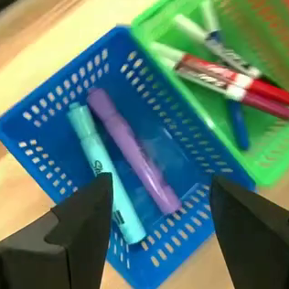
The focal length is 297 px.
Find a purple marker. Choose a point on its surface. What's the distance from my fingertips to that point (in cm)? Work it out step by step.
Where the fingertips would meet: at (167, 189), depth ≈ 11.0 cm
Purple marker: at (133, 149), depth ≈ 23.8 cm
Ahead = object depth − fingertip depth = 23.8 − 11.0 = 12.8 cm
Right of the fingertips ≈ -1.5 cm
Down from the fingertips ≈ -1.0 cm
Distance = √(ahead² + right² + down²) = √(12.8² + (-1.5)² + (-1.0)²) = 12.9 cm
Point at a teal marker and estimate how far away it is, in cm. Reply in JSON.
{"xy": [101, 162], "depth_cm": 23.2}
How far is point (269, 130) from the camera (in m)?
0.266
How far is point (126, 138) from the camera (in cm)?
23.8
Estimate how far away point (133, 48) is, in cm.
21.0
